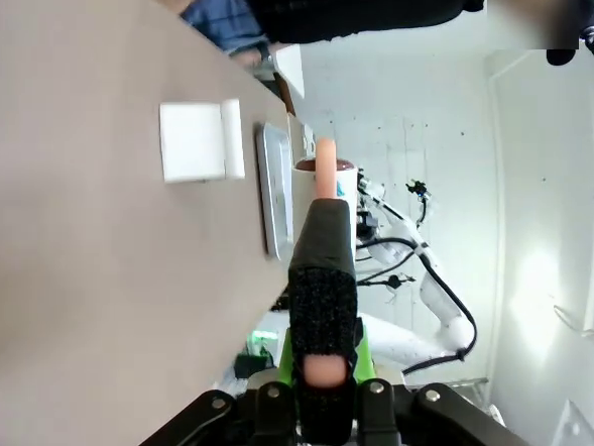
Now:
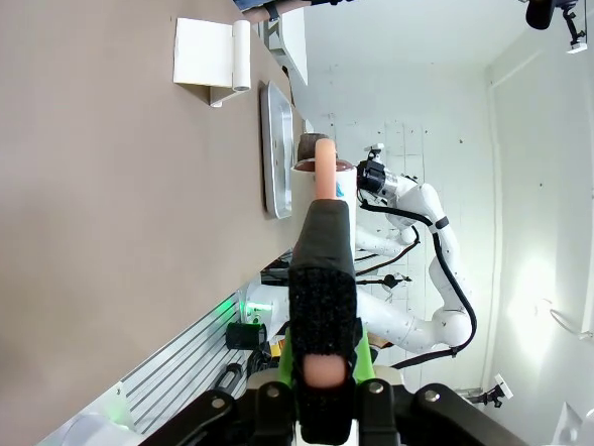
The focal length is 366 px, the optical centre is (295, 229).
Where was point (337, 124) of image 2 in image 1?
[336, 121]
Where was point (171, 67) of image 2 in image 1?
[160, 163]
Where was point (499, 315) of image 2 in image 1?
[503, 310]
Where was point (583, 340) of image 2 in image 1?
[585, 338]
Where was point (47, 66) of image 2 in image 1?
[34, 240]
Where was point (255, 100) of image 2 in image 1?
[251, 146]
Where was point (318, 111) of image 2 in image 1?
[316, 107]
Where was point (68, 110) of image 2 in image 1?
[65, 273]
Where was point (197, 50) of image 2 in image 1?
[185, 141]
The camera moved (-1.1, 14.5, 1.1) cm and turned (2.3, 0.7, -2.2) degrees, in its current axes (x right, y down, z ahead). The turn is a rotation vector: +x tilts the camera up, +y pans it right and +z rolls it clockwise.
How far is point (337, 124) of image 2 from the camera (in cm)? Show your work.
Match in image 1: (336, 121)
Lens distortion: small
Without the rotation = (336, 121) rotated by (-2.3, -0.7, 2.2) degrees = (335, 138)
Disparity in y = 138 − 124 = 14 px
Pixels from centre = 138 − 229 = -91 px
Depth = (focal length × move down − pixels from centre × move ahead) ÷ disparity = (366 × 14.5 − (-91) × 1.1) ÷ 14 = (5307 − (-100.1)) ÷ 14 = 5407.1 ÷ 14 = 386.2 cm
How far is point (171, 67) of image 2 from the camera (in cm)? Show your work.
Match in image 1: (160, 163)
Lens distortion: too large to triangulate
Depth by eye ≈ 44.3 cm
